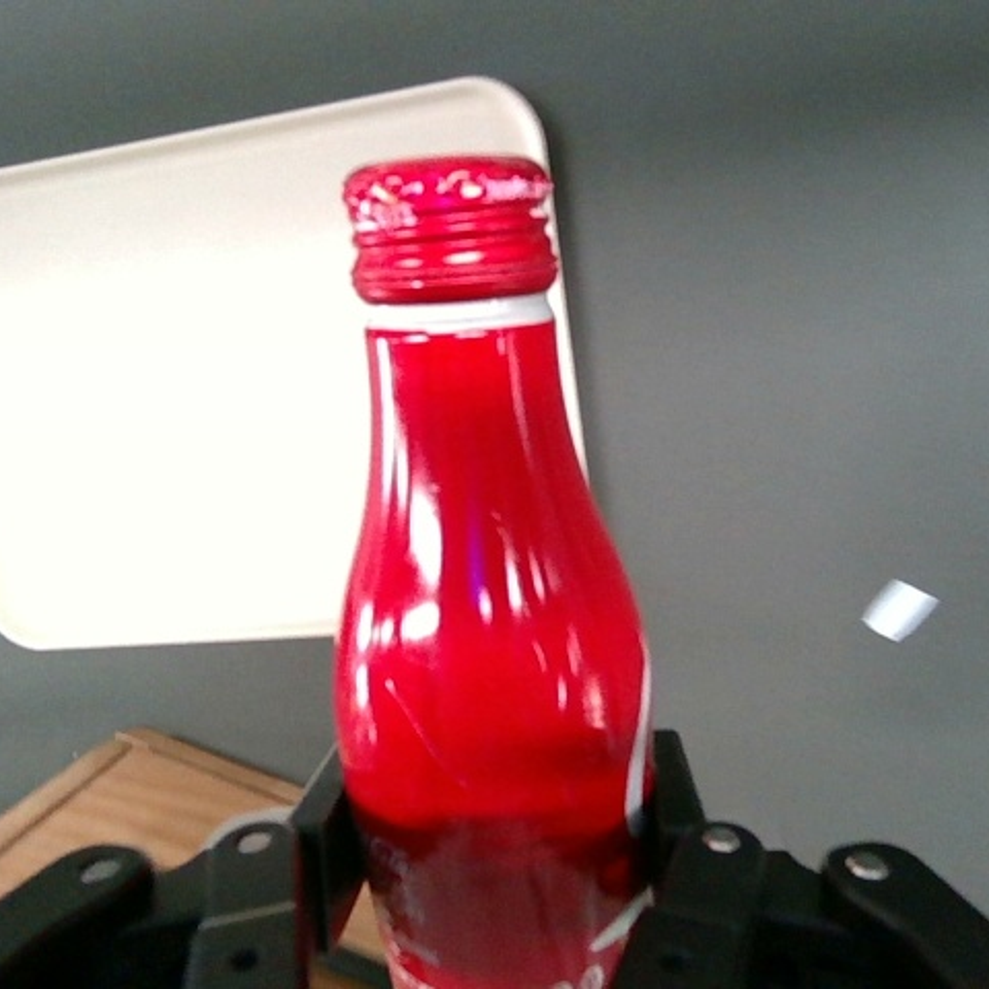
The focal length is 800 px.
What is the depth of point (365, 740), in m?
0.12
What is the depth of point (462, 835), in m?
0.11
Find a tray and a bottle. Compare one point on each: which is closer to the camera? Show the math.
Tray: pixel (174, 433), depth ≈ 42.4 cm
Bottle: pixel (485, 641), depth ≈ 10.7 cm
Comparison: 10.7 < 42.4
Closer: bottle
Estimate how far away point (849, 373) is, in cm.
36.5
